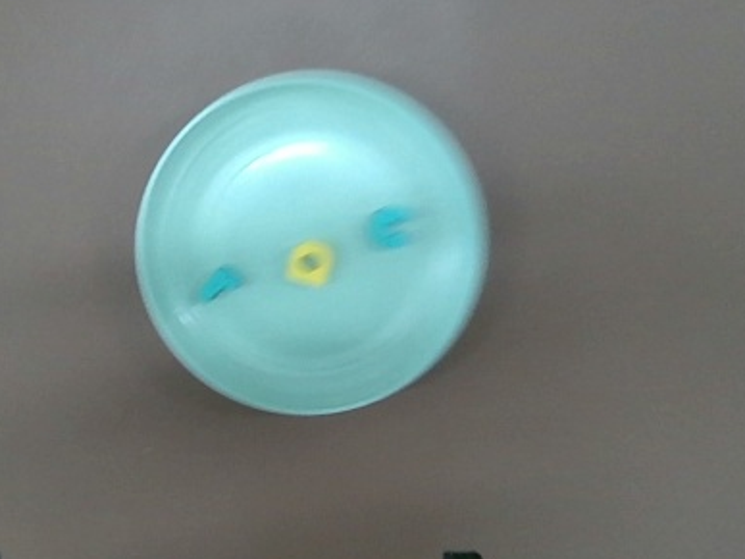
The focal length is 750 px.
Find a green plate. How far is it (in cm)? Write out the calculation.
Location: (314, 218)
Edges: (155, 321), (468, 164)
Apparent span = sqrt((468 - 155)**2 + (321 - 164)**2) = 350 px
Physical span ~ 20.0 cm
Distance = focal length * physical span / apparent span = 750 * 20.0 / 350 = 42.9 cm
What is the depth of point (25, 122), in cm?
43.5
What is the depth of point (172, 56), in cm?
42.7
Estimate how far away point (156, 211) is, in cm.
42.7
